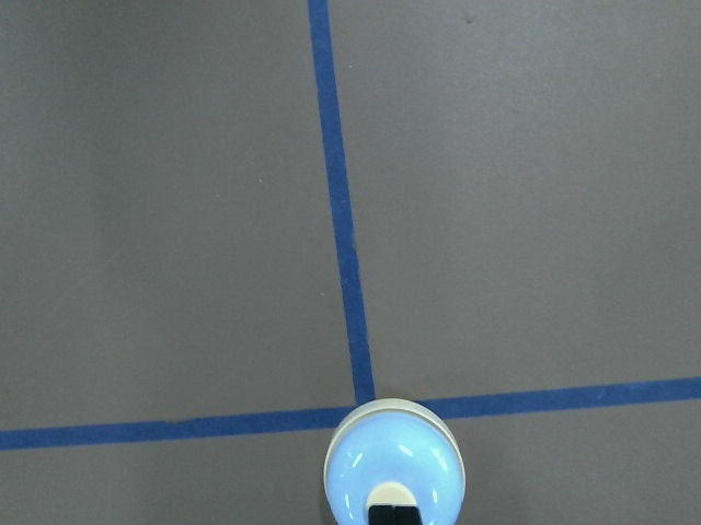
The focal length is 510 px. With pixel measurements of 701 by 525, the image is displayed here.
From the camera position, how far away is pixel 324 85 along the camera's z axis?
0.834ft

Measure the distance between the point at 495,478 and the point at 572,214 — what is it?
131 millimetres

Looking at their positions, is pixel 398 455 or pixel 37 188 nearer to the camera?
pixel 398 455

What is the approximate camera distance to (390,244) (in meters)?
0.25

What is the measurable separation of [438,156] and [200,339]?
15.0 centimetres

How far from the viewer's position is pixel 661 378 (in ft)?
0.77

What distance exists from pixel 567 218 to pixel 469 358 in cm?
8.2

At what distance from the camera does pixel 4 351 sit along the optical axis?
266 millimetres

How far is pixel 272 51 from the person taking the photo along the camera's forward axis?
258mm

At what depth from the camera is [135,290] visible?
10.24 inches

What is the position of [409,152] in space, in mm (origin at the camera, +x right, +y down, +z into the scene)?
(29, -53, 249)

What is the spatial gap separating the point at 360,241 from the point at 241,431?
112 millimetres

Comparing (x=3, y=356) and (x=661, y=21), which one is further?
(x=3, y=356)

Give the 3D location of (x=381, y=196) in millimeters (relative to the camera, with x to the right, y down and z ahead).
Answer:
(15, -32, 250)

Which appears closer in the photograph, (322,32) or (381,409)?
(381,409)

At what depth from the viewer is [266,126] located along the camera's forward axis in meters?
0.26

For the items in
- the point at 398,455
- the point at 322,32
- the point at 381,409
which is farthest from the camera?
the point at 322,32

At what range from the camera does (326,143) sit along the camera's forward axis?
9.96 inches

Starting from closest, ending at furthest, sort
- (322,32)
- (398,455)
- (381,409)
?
(398,455), (381,409), (322,32)

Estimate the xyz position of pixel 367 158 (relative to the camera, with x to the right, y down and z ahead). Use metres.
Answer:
(0.008, -0.051, 0.251)

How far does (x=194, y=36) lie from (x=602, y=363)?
26.0 centimetres

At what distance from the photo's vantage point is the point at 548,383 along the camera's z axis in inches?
9.39

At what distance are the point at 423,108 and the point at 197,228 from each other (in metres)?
0.13
